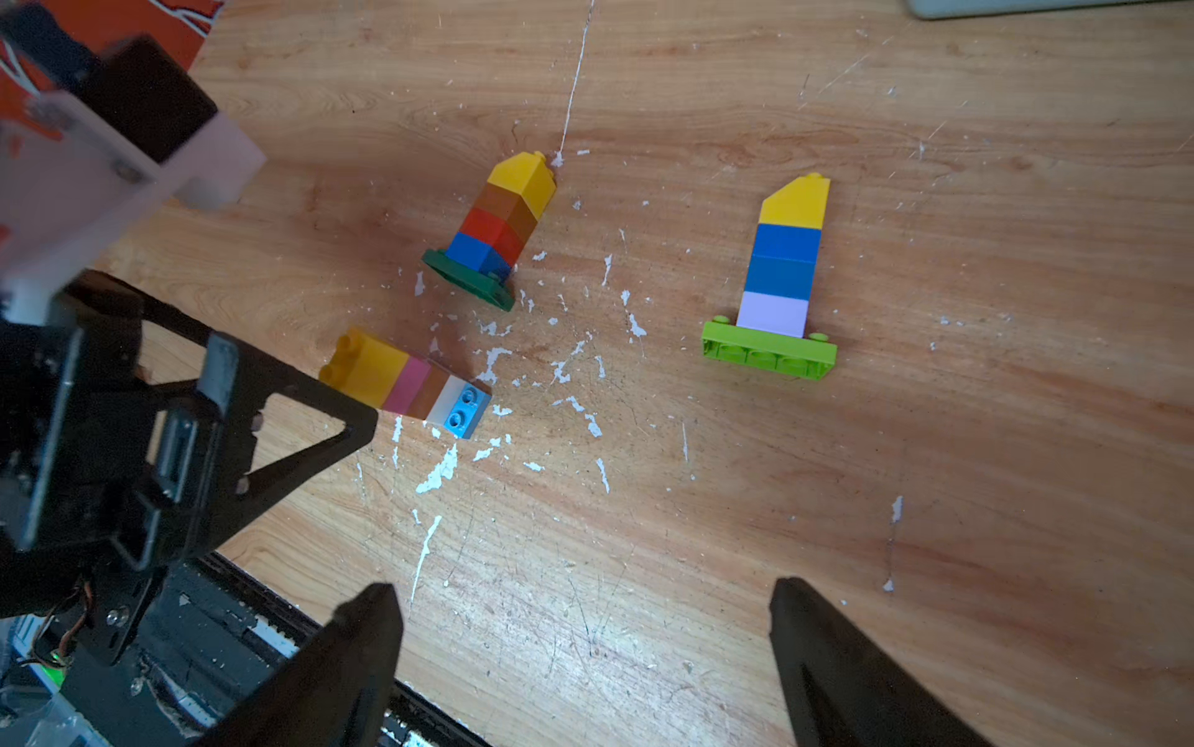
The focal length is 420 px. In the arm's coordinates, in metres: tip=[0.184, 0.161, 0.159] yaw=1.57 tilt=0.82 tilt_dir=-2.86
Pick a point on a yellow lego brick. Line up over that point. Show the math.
Yellow lego brick: at (793, 208)
Where the gripper would land: (663, 550)
Gap right in the picture ≈ 0.083 m
Gap up in the picture ≈ 0.166 m
Picture right, in the arm's axes = (cos(yaw), sin(yaw)) = (cos(1.57), sin(1.57)) = (0.001, 1.000)
Picture up, in the arm's axes = (-sin(yaw), cos(yaw)) = (-1.000, 0.001)
Move = gap right × picture right + gap up × picture up = 0.083 × (0.001, 1.000) + 0.166 × (-1.000, 0.001) = (-0.166, 0.083) m
New position = tip + move = (0.184, 0.161) + (-0.166, 0.083) = (0.018, 0.244) m
Distance to move = √((-0.166)² + 0.083²) = 0.186 m
Already lined up (within 0.02 m)? 0.186 ≥ 0.02, so no
